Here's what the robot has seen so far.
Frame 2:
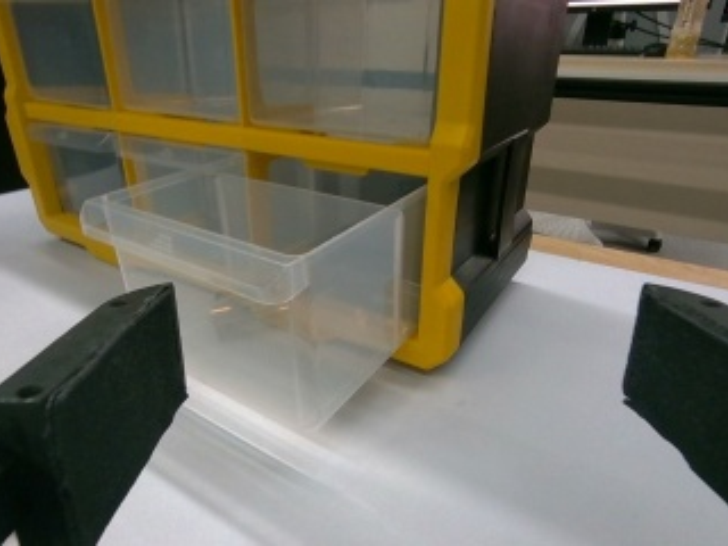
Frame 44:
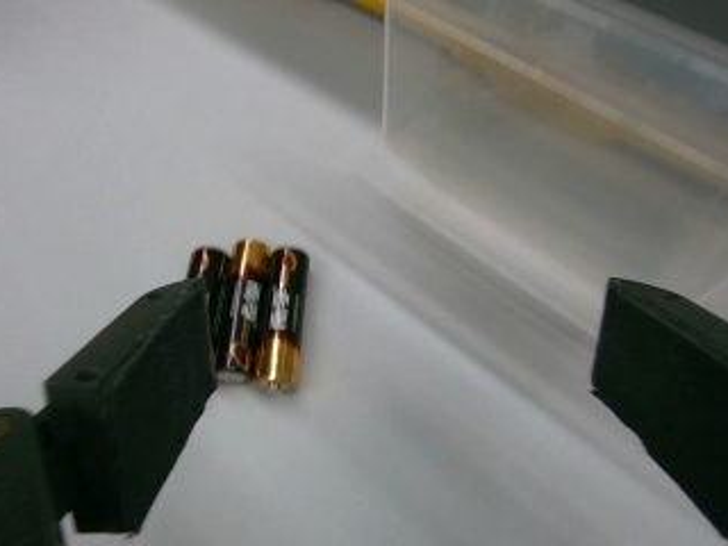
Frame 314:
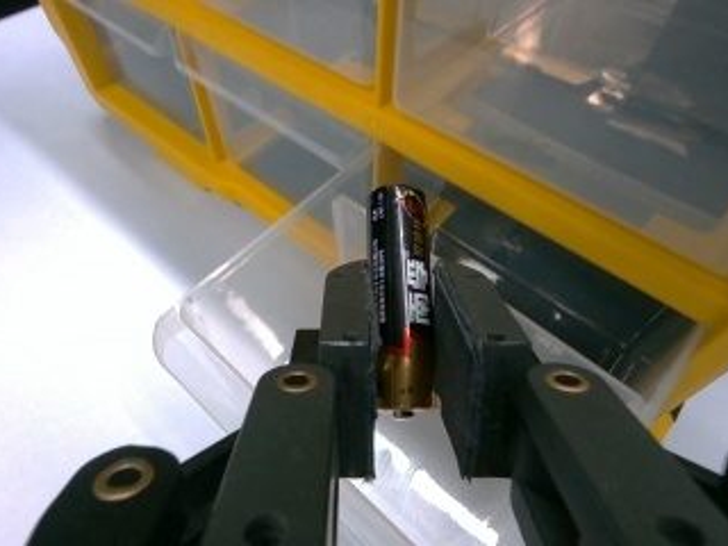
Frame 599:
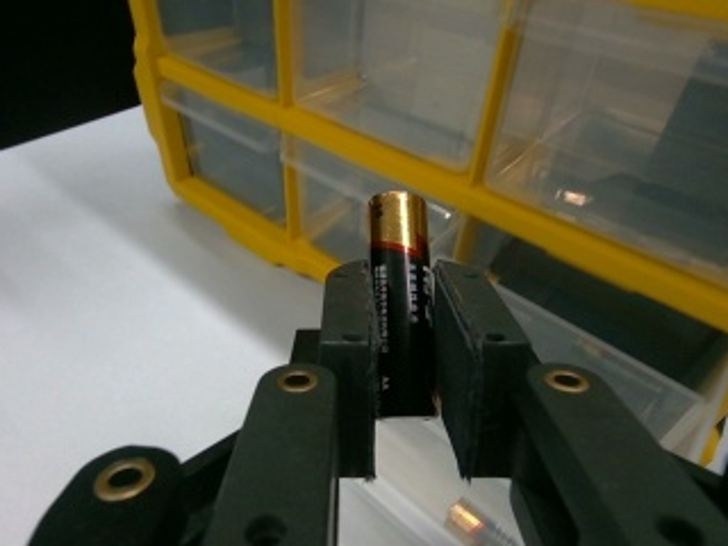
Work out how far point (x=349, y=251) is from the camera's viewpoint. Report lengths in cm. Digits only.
31.5
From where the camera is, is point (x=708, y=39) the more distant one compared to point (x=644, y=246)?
No.
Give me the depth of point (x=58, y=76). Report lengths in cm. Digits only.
60.2
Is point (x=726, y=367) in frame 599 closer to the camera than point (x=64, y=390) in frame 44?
No.
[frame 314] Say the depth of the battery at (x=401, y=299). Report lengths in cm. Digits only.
8.7
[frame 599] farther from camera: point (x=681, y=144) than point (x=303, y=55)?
No.
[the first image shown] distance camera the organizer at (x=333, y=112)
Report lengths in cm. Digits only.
24.6
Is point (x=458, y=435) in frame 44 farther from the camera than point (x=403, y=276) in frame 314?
Yes.
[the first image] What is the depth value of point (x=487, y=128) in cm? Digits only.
22.8
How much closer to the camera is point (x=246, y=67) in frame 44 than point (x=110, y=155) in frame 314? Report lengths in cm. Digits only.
8.9
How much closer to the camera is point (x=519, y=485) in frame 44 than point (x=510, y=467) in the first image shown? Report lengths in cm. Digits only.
6.6
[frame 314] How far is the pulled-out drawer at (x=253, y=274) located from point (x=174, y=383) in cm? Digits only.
11.1
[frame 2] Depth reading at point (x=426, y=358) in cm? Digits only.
25.4
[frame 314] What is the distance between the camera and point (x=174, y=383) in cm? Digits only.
23.6
